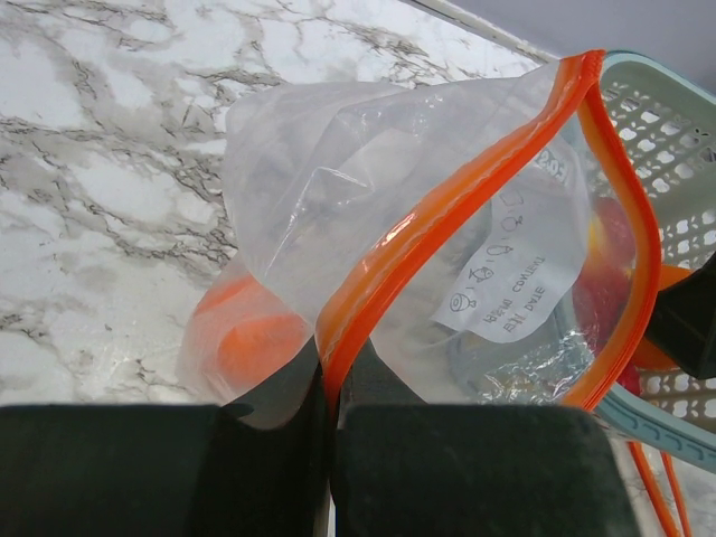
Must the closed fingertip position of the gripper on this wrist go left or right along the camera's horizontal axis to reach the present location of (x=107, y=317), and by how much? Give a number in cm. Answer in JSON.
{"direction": "left", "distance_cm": 17.8}

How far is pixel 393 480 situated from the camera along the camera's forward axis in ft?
0.10

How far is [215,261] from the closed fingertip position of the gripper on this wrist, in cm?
23.7

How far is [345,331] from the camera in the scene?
0.346 feet

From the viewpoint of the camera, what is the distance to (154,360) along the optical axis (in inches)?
12.51

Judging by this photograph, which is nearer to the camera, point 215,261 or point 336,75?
point 215,261

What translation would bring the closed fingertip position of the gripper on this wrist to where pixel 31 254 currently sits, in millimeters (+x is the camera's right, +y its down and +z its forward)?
(-233, -33, 166)

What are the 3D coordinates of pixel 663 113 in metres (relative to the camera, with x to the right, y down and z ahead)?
(0.247, -0.131, 0.354)

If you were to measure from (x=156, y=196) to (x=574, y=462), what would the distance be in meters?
0.38

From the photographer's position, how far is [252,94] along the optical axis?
0.42 meters

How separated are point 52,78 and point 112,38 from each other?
2.64 inches

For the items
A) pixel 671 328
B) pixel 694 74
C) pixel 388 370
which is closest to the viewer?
pixel 388 370

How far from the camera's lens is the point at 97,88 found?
1.220 ft

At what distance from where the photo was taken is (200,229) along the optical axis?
14.20 inches

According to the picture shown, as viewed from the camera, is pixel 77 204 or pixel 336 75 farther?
pixel 336 75

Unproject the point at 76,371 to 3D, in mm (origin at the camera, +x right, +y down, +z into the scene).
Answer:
(-197, 67, 300)

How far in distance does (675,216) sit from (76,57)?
55.3 centimetres

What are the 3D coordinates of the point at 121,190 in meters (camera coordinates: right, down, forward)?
(-0.194, -0.067, 0.350)

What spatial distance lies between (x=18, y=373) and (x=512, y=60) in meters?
0.61

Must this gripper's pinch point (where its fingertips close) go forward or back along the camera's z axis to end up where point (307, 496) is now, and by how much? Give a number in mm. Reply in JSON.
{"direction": "back", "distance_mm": 91}

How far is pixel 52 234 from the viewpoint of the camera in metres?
0.32

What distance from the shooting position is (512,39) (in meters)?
0.58

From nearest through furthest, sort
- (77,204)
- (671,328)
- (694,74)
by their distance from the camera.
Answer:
1. (671,328)
2. (77,204)
3. (694,74)

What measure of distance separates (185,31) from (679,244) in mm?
504

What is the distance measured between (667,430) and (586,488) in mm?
253

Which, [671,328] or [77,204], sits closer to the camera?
[671,328]

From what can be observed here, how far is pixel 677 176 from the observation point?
390mm
